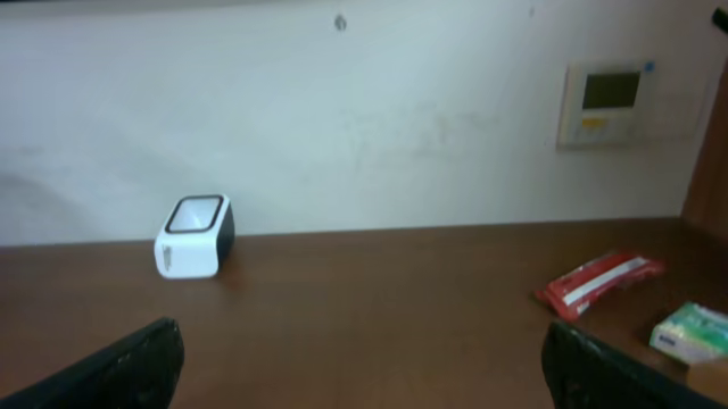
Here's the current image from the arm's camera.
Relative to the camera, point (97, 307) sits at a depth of 48.3 cm.
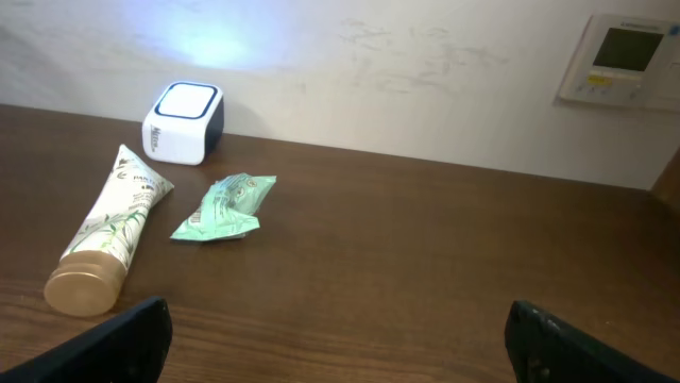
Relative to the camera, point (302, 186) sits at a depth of 49.1 cm.
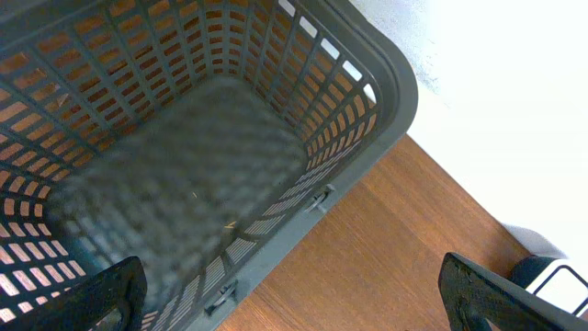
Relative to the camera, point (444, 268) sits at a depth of 9.3 cm.
